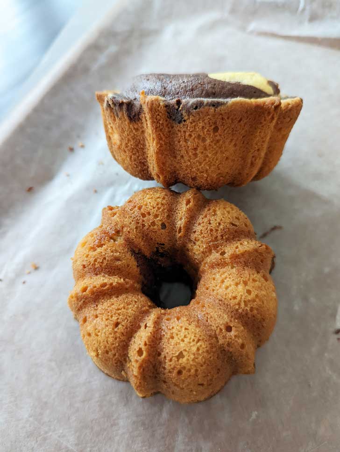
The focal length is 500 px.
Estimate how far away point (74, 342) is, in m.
0.265
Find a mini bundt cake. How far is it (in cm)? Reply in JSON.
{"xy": [179, 330], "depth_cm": 21.7}
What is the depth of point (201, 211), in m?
0.245
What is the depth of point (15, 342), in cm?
26.8
